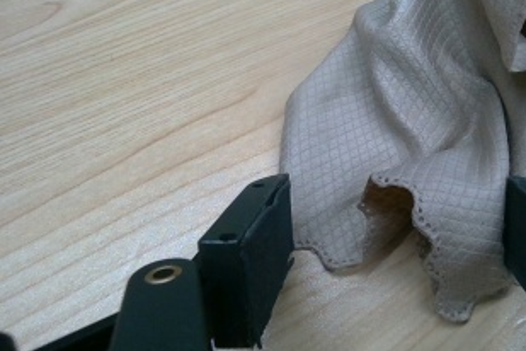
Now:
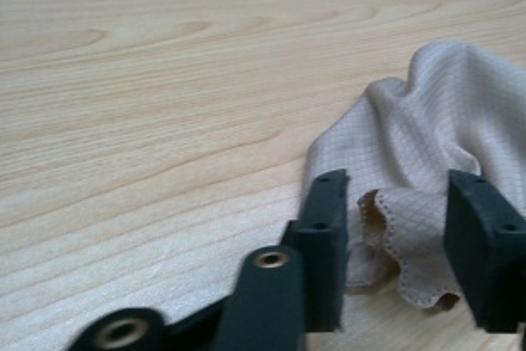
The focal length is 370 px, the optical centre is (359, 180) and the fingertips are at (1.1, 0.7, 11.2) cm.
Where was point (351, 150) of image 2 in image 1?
[336, 101]
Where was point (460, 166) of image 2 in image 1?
[474, 100]
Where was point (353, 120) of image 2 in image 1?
[337, 61]
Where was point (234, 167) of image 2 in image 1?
[206, 140]
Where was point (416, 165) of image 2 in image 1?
[414, 108]
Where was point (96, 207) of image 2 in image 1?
[61, 207]
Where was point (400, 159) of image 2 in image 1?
[394, 104]
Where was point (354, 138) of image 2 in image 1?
[339, 85]
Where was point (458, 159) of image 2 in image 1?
[471, 90]
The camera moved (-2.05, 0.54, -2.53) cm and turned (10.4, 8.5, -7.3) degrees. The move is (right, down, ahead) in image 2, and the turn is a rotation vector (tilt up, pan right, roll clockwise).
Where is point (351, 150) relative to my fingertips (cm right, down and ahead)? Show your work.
Same point in image 1: (336, 101)
Lens distortion: small
Corrected for the turn = (336, 101) rotated by (-10.4, -8.5, 7.3) degrees = (287, 163)
Parallax in x = 287 - 351 = -64 px
Pixels from centre = 287 - 359 = -72 px
Depth = (focal length * move right - pixels from centre * move ahead) / parallax = (370 * (-2.05) - (-72) * (-2.53)) / (-64) = (-758.5 - 182.16) / (-64) = -940.66 / (-64) = 14.7 cm
Right of the camera = (x - centre x) * depth / focal length = (351 - 359) * 14.7 / 370 = -0.3 cm
Down from the camera = (y - centre y) * depth / focal length = (150 - 180) * 14.7 / 370 = -1.2 cm
From the fingertips = (right, down, depth) - fingertips = (-0.3, -1.2, 14.7) - (1.1, 0.7, 11.2) = (-1.4, -1.9, 3.5) cm
Would closing now pinch that exact spot? no
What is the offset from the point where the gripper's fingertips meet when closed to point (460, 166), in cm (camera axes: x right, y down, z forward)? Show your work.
Same point in image 1: (474, 100)
Lens distortion: small
Corrected for the turn = (474, 100) rotated by (-10.4, -8.5, 7.3) degrees = (419, 181)
Parallax in x = 419 - 460 = -41 px
Pixels from centre = 419 - 359 = 60 px
Depth = (focal length * move right - pixels from centre * move ahead) / parallax = (370 * (-2.05) - 60 * (-2.53)) / (-41) = (-758.5 - (-151.8)) / (-41) = -606.7 / (-41) = 14.8 cm
Right of the camera = (x - centre x) * depth / focal length = (460 - 359) * 14.8 / 370 = 4.0 cm
Down from the camera = (y - centre y) * depth / focal length = (166 - 180) * 14.8 / 370 = -0.6 cm
From the fingertips = (right, down, depth) - fingertips = (4.0, -0.6, 14.8) - (1.1, 0.7, 11.2) = (2.9, -1.3, 3.6) cm
Would closing now pinch that exact spot? no
